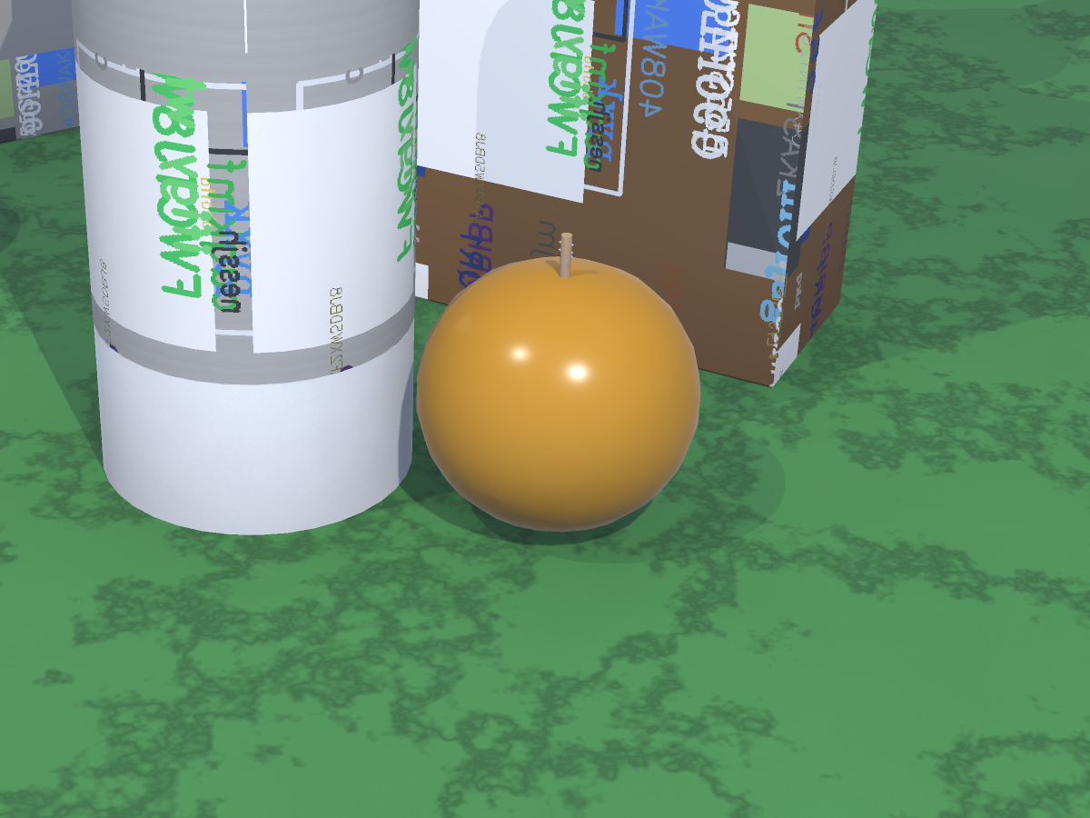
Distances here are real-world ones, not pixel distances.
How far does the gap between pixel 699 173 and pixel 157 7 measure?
0.543 ft

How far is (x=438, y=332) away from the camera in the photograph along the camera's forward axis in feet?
1.592

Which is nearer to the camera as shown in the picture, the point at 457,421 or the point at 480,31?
the point at 457,421

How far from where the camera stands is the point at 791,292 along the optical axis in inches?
22.03

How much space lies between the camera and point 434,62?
56.7 cm

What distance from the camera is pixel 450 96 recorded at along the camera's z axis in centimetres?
56.9

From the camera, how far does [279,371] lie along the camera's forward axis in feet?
1.556

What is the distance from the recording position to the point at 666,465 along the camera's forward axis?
482 millimetres

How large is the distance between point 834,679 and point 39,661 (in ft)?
0.554

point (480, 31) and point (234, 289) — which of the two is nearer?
point (234, 289)

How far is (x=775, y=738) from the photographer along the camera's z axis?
17.21 inches

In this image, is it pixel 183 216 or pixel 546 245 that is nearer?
pixel 183 216

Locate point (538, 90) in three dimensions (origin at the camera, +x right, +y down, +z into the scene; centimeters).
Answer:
(-0.2, -8.3, 55.7)

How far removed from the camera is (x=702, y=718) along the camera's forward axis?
0.442 metres

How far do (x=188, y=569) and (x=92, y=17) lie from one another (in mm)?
124

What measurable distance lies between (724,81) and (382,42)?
0.113 metres

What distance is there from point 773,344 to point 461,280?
0.092 meters

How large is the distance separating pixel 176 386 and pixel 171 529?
0.123 feet

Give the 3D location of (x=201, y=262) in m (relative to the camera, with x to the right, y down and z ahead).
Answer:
(-0.074, -0.032, 0.460)

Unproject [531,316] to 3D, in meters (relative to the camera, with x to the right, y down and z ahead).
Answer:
(-0.003, -0.020, 0.470)

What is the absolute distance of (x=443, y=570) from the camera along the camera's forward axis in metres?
0.485
